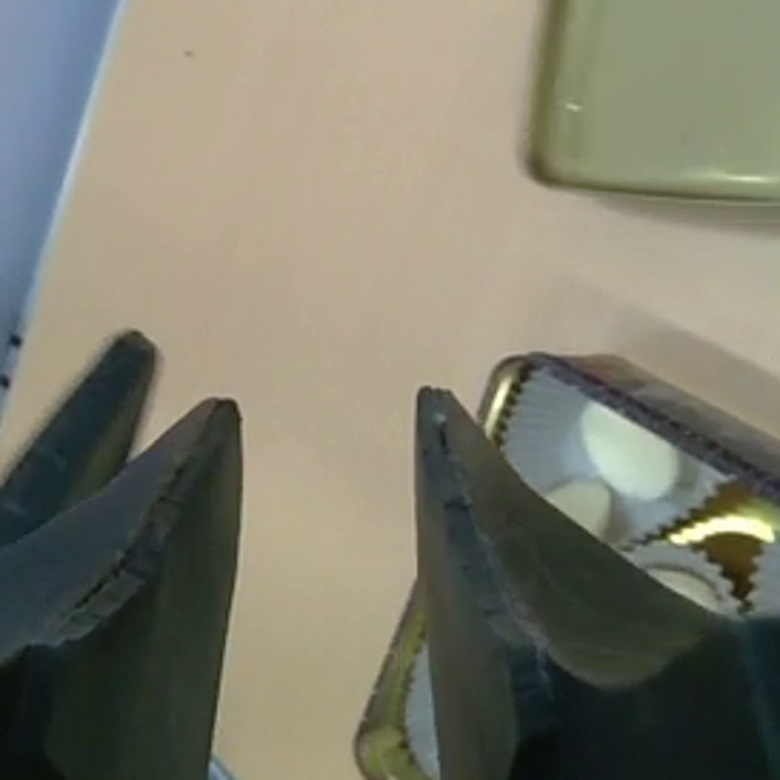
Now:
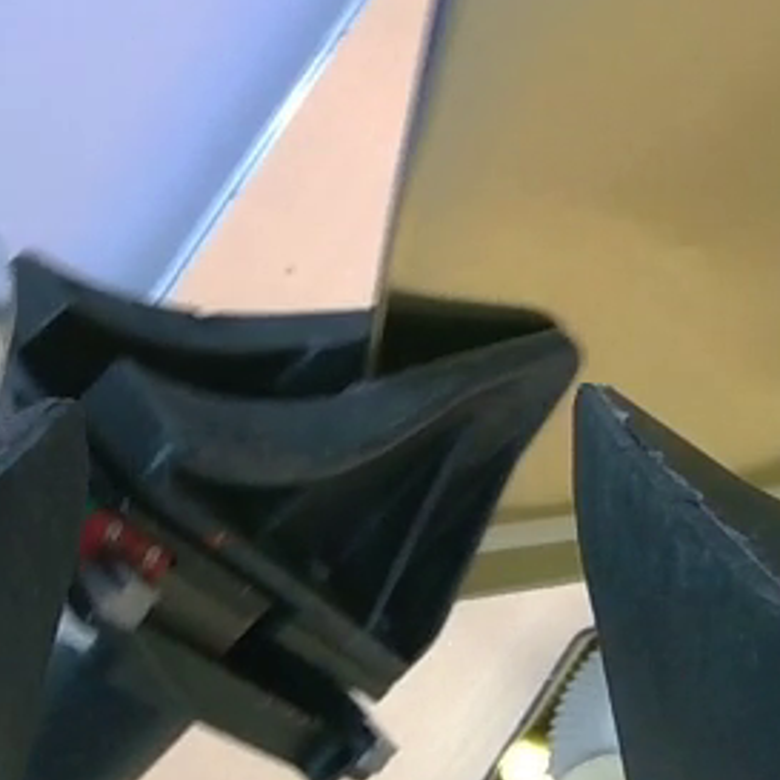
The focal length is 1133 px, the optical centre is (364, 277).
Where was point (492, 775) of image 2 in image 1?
hidden
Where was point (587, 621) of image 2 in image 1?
[532, 343]
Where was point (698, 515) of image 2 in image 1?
on the gripper
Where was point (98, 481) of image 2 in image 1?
moved
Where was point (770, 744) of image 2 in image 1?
on the gripper
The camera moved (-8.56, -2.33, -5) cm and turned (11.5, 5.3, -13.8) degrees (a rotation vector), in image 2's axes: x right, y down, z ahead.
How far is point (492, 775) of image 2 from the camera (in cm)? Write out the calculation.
Same point in image 1: hidden, so can't triangulate
Depth ≈ 44.1 cm
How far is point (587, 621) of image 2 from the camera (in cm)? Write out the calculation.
Same point in image 1: (532, 343)
Lens distortion: small
Corrected for the turn = (532, 343) rotated by (-11.5, -5.3, 13.8) degrees = (382, 600)
Shift in x = 382 - 587 = -205 px
Pixels from centre = 382 - 364 = 18 px
Depth = (focal length · move right - pixels from centre · move ahead) / shift = (1133 · (-8.56) - 18 · (-5)) / (-205) = (-9698.48 - (-90)) / (-205) = -9608.48 / (-205) = 46.9 cm
